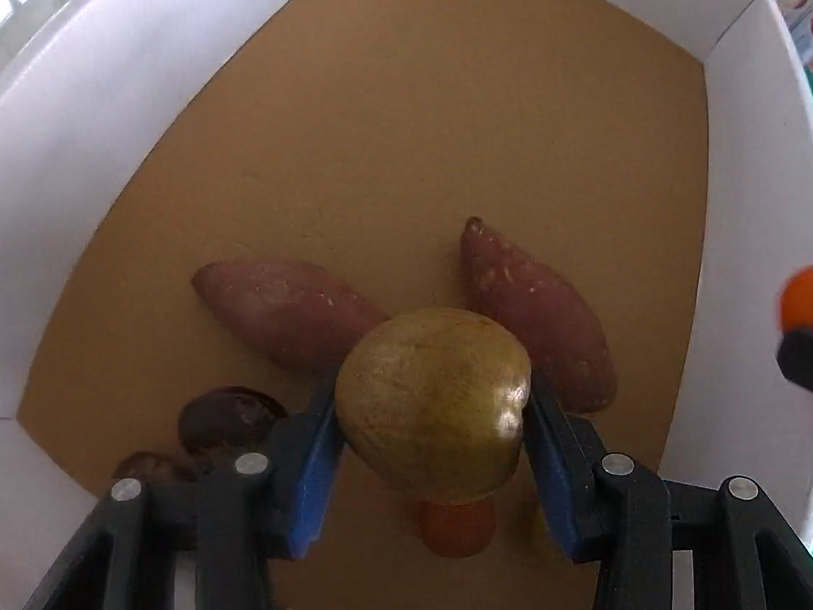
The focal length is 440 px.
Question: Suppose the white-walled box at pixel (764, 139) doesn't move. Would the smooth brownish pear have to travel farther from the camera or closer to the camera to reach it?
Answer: Farther.

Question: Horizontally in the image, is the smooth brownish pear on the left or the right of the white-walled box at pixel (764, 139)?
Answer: Left.

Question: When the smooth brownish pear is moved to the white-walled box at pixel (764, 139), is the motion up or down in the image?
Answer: Up.

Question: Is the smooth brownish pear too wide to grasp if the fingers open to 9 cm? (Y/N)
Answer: N.

